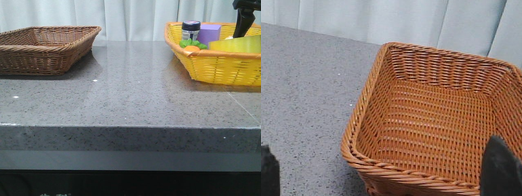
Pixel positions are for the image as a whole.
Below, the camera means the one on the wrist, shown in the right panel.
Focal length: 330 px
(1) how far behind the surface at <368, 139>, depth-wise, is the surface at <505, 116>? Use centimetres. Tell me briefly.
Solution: Around 11 cm, I think.
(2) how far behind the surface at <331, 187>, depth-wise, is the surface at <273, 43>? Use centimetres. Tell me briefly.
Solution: Around 30 cm, I think.
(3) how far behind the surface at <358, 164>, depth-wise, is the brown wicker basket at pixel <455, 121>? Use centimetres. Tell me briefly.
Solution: Around 20 cm, I think.
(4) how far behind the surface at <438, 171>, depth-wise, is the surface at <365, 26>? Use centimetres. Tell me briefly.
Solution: Around 34 cm, I think.
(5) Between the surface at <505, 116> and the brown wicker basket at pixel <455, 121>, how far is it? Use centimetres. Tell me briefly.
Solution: Somewhere around 8 cm.
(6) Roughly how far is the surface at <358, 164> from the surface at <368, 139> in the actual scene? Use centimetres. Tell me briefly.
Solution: About 9 cm, straight-line.
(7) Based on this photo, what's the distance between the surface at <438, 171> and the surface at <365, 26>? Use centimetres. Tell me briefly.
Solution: About 44 cm apart.
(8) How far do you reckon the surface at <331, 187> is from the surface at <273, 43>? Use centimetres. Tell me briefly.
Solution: approx 41 cm
